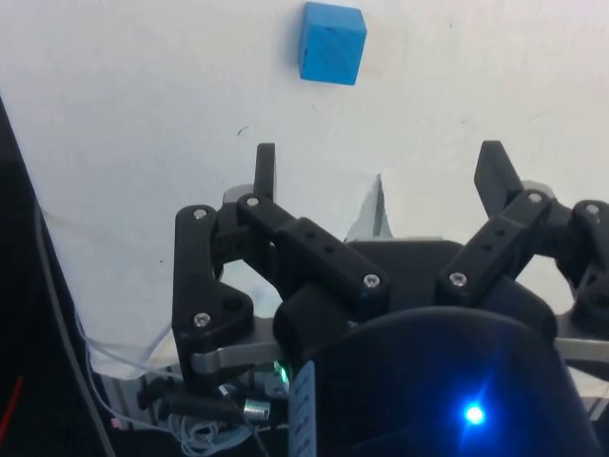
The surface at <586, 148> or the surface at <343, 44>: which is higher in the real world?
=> It's the surface at <343, 44>.
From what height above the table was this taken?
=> The camera is at 52.6 cm.
